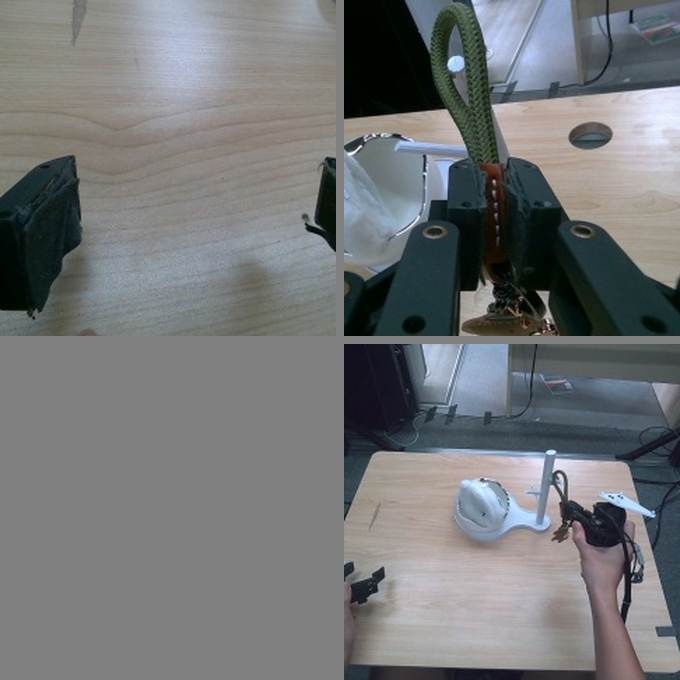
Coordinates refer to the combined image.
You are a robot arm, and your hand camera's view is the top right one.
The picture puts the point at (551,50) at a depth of 193.0 cm.
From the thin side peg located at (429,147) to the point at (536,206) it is 12.5 cm.
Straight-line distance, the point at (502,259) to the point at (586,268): 3.5 cm.
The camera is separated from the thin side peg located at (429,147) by 18.5 cm.
